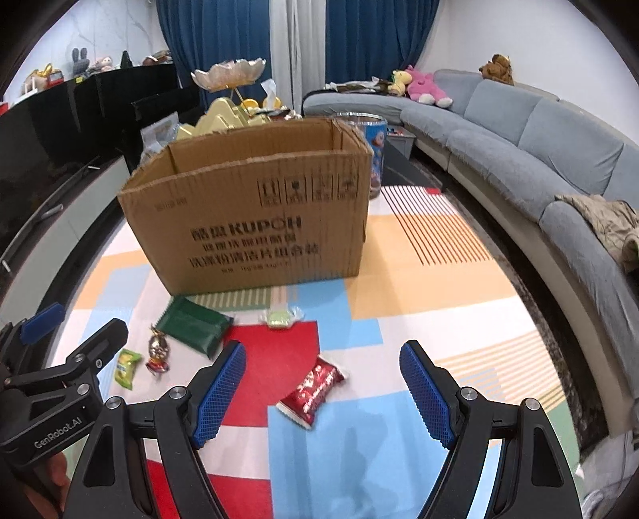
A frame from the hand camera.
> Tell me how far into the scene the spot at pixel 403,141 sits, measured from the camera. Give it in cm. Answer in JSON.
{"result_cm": 147.1}
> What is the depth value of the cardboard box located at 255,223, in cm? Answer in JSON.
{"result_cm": 20.8}
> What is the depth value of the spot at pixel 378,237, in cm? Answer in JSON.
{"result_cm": 34.2}
